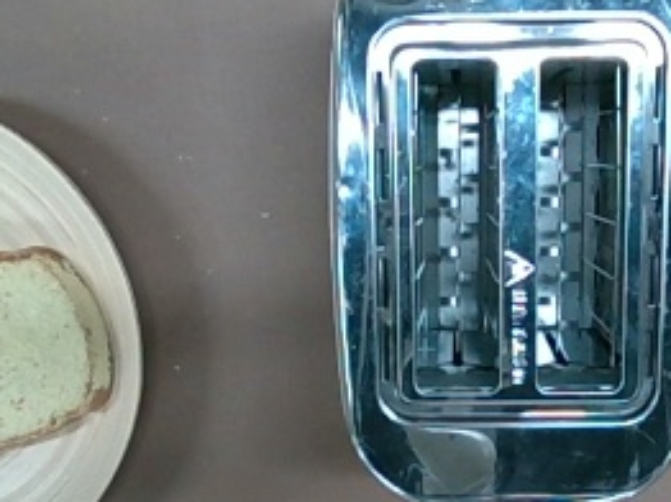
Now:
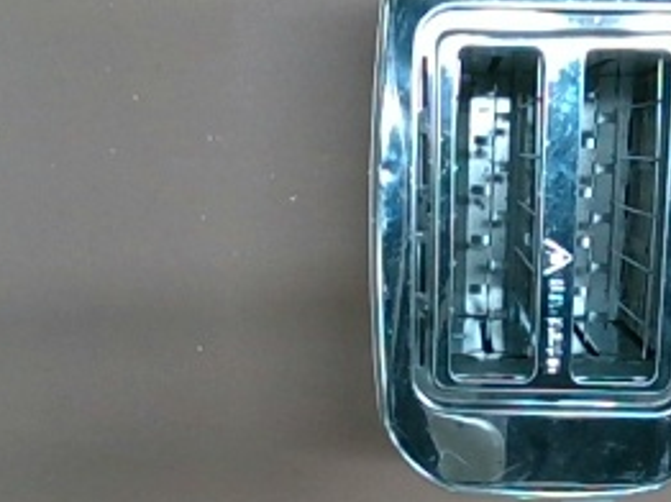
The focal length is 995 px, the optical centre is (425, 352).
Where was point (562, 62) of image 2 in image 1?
[516, 73]
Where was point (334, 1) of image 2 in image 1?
[299, 17]
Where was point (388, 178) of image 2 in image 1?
[346, 193]
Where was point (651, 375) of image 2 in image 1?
[618, 383]
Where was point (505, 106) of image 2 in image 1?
[472, 117]
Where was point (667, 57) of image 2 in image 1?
[622, 65]
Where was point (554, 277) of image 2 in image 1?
[516, 288]
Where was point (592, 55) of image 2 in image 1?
[548, 64]
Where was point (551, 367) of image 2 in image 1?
[517, 378]
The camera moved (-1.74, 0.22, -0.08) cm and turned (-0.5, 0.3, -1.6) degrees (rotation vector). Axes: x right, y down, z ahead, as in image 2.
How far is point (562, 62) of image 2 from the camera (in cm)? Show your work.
Same point in image 1: (516, 73)
Lens distortion: small
Corrected for the turn = (516, 73) rotated by (0.5, -0.3, 1.6) degrees = (519, 66)
Shift in x = 519 − 562 = -43 px
Pixels from centre = 519 − 425 = 94 px
Depth = (focal length × move right − pixels from centre × move ahead) / shift = (995 × (-1.74) − 94 × (-0.08)) / (-43) = (-1731.3 − (-7.52)) / (-43) = -1723.78 / (-43) = 40.1 cm
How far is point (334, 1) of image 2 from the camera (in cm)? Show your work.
Same point in image 1: (299, 17)
Lens distortion: small
Corrected for the turn = (299, 17) rotated by (0.5, -0.3, 1.6) degrees = (303, 4)
Shift in x = 303 − 334 = -31 px
Pixels from centre = 303 − 425 = -122 px
Depth = (focal length × move right − pixels from centre × move ahead) / shift = (995 × (-1.74) − (-122) × (-0.08)) / (-31) = (-1731.3 − 9.76) / (-31) = -1741.06 / (-31) = 56.2 cm
